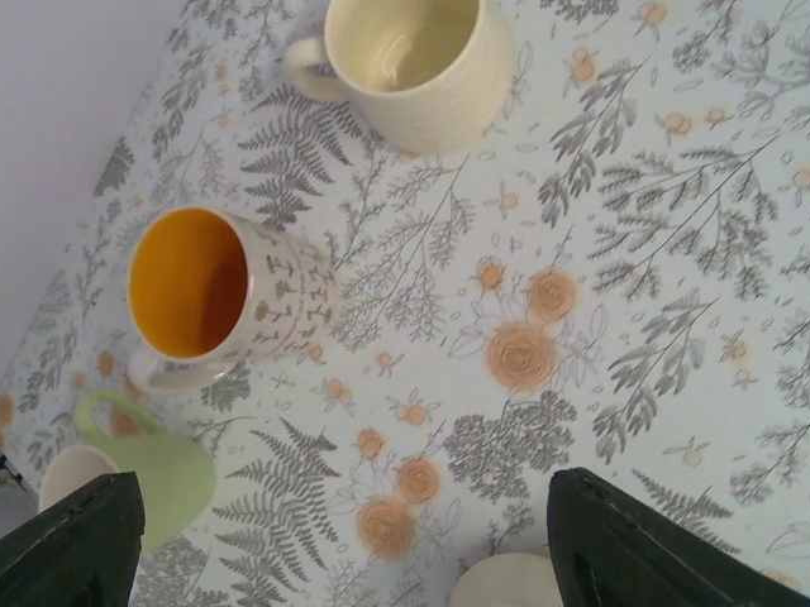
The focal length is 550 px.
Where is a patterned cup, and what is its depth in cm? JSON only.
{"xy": [229, 283], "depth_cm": 37.0}
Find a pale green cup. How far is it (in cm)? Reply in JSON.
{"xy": [170, 464], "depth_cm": 37.7}
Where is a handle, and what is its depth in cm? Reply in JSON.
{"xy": [304, 56], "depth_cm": 32.9}
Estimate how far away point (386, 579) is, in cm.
36.6
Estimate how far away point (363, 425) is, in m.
0.379
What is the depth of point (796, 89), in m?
0.289
